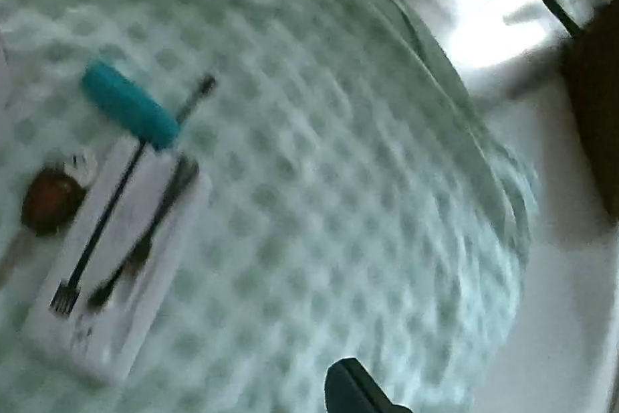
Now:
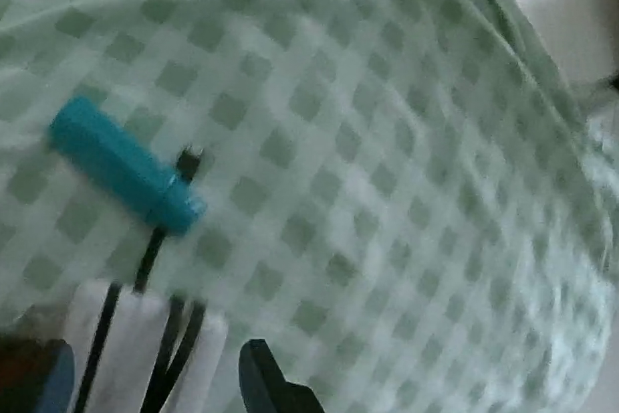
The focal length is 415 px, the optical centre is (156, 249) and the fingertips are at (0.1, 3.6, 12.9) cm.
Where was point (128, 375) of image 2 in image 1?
[143, 205]
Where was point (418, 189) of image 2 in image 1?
[341, 134]
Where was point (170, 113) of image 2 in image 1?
[183, 56]
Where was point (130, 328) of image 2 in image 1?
[150, 168]
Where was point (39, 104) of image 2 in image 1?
[102, 32]
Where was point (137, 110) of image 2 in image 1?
[164, 49]
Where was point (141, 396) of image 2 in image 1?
[149, 219]
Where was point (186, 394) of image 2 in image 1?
[180, 222]
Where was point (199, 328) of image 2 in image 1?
[195, 179]
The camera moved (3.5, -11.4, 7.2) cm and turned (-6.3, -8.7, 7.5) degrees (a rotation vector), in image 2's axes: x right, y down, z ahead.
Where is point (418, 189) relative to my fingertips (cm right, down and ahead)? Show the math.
In image 1: (341, 134)
Lens distortion: too large to triangulate
Estimated depth ≈ 19.2 cm
Right of the camera ≈ 14.4 cm
Down from the camera ≈ -3.3 cm
From the fingertips = (right, down, depth) − fingertips = (14.4, -3.3, 19.2) − (0.1, 3.6, 12.9) = (14.3, -6.9, 6.3) cm
If I closed now, would that point be between the fingertips? no
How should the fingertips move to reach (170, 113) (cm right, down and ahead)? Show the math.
In image 1: (183, 56)
Lens distortion: too large to triangulate
Estimated depth ≈ 18.7 cm
Right of the camera ≈ 0.6 cm
Down from the camera ≈ -6.3 cm
From the fingertips = (right, down, depth) − fingertips = (0.6, -6.3, 18.7) − (0.1, 3.6, 12.9) = (0.5, -9.9, 5.8) cm
If I closed now, would that point be between the fingertips? no
